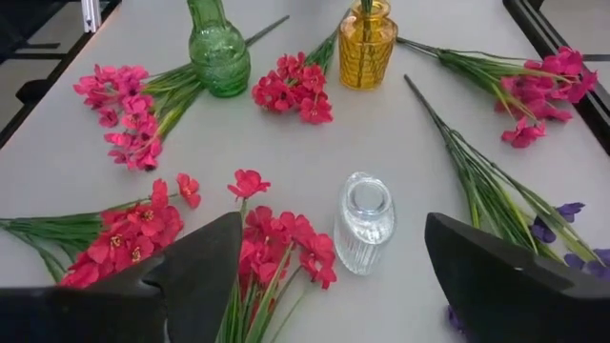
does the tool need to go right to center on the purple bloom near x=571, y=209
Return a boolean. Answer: true
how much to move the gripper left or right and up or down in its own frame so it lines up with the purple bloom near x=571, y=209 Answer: right 22.6 cm, down 7.0 cm
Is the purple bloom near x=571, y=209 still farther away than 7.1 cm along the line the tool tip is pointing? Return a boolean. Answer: true
